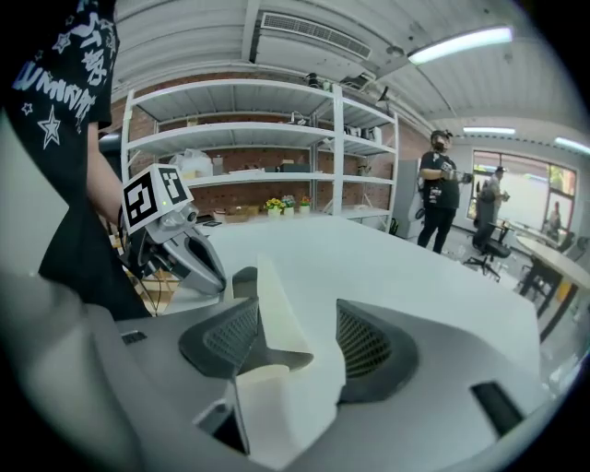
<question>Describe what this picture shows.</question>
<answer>A fisheye view from a gripper over a white table, with a person in a black shirt by another gripper that has a marker cube on it, and metal shelves and other people in the room behind.</answer>
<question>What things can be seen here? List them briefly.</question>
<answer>Grippers, marker cube, white table, shelves, potted flowers, people, office chair, ceiling lights, windows</answer>
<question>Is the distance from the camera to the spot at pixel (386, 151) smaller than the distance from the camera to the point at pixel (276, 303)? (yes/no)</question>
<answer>No</answer>
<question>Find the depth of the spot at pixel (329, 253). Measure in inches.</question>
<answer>13.8 inches</answer>
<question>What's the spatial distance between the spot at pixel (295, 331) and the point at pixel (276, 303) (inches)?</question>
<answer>2.1 inches</answer>
